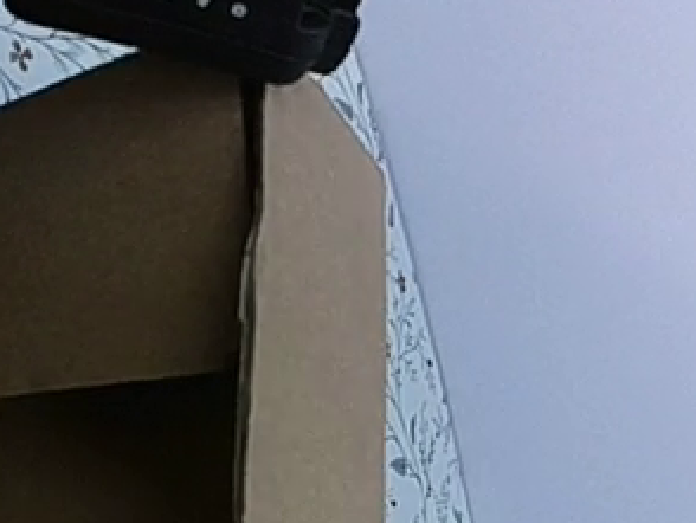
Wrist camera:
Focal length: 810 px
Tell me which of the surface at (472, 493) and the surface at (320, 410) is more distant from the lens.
surface at (472, 493)
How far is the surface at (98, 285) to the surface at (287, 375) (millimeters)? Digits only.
36
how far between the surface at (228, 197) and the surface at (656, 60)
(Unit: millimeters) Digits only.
571
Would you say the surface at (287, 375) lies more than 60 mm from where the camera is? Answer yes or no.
Yes
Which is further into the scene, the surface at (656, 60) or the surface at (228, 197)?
surface at (656, 60)
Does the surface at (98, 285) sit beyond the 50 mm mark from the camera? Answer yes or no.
Yes
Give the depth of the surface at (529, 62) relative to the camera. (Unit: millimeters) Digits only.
643
